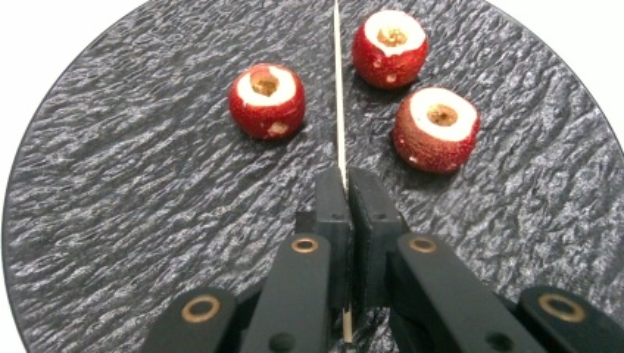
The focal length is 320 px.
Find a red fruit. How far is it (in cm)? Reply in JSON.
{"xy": [267, 94], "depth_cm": 11.6}
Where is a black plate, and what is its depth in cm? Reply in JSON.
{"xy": [155, 200], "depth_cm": 10.8}
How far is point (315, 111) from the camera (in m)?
0.13
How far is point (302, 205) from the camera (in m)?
0.11
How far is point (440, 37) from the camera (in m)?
0.15
